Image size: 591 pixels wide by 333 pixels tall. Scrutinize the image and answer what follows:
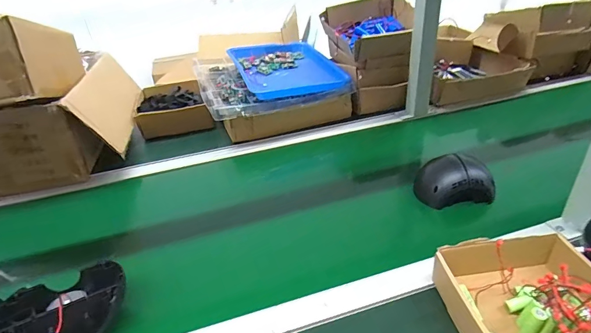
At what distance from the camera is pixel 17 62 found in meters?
0.630

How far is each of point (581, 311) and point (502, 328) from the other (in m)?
0.081

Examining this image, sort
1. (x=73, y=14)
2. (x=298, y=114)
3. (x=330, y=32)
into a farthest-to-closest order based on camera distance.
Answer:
(x=73, y=14) > (x=330, y=32) > (x=298, y=114)

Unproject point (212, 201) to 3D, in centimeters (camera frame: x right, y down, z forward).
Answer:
(-23.2, 9.6, 101.3)

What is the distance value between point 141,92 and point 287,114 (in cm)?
46.6

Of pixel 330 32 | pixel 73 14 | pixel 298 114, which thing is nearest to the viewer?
pixel 298 114

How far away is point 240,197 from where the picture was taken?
3.381 ft

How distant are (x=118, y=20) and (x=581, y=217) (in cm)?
232.3

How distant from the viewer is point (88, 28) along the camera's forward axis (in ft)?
6.792

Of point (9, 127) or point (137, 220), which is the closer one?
point (9, 127)

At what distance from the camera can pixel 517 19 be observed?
1.033 m

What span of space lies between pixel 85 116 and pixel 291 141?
473 mm

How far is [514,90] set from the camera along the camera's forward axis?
3.405 feet

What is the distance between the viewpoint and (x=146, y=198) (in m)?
0.910

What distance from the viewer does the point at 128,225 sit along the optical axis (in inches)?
35.68

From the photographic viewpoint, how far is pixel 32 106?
2.152ft

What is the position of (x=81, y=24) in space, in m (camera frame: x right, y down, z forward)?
(-1.214, -0.802, 2.060)

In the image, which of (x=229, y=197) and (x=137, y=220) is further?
(x=229, y=197)

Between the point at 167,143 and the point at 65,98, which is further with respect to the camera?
the point at 167,143

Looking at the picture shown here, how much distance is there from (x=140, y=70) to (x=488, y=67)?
1912 mm

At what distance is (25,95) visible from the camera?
635 millimetres

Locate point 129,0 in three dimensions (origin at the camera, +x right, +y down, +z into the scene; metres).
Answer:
(-0.943, -0.943, 2.065)
